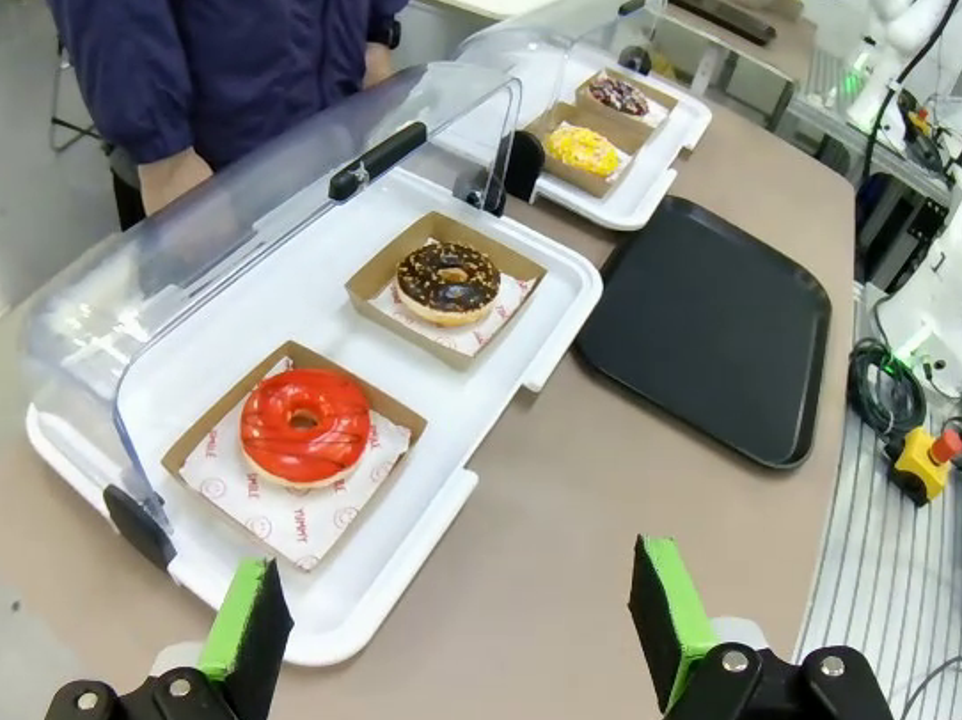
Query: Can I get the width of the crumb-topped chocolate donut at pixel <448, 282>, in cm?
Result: 9.2 cm.
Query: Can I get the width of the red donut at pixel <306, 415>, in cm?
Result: 9.3 cm.
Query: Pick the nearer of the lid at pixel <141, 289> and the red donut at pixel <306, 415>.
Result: The lid.
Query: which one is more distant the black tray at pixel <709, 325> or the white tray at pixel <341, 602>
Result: The black tray.
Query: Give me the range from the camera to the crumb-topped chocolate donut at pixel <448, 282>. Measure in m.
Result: 0.563 m.
